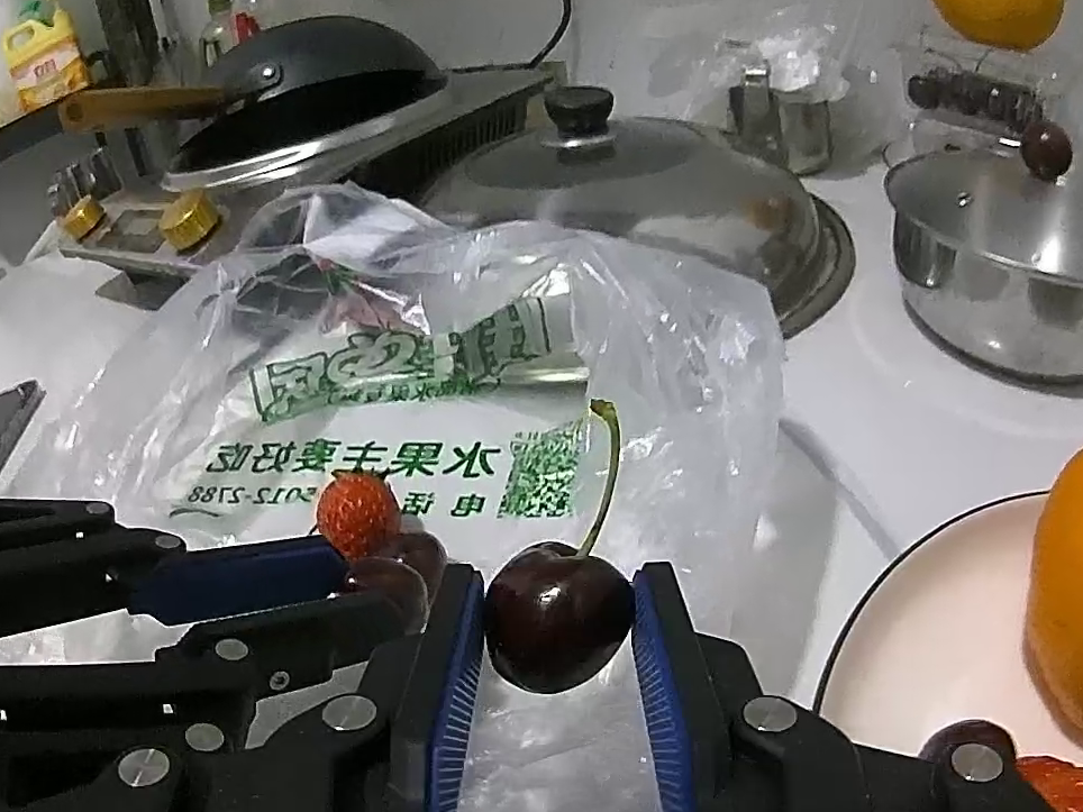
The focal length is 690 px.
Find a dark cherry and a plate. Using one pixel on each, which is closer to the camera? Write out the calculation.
Dark cherry: at (555, 607), depth ≈ 11.3 cm
Plate: at (924, 657), depth ≈ 17.0 cm
Compare the depths: 11.3 < 17.0
Closer to the camera: dark cherry
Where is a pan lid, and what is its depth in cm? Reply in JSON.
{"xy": [1080, 231], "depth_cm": 27.9}
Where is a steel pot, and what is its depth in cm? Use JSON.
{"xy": [1043, 272], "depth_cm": 23.4}
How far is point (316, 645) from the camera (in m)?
0.140
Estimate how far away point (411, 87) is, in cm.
59.7
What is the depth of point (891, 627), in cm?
17.0
